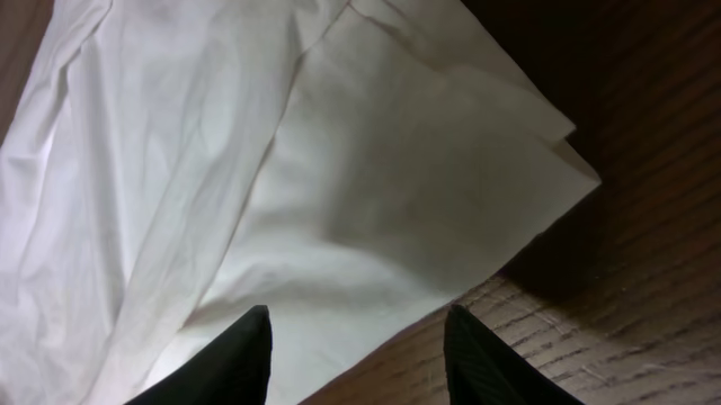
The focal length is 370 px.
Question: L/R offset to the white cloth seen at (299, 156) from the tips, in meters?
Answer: Left 0.024 meters

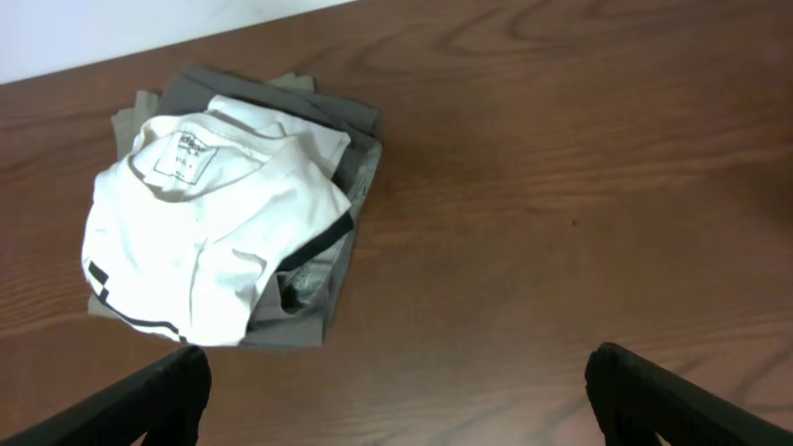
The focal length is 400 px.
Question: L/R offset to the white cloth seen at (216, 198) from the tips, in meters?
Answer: Left 0.147 meters

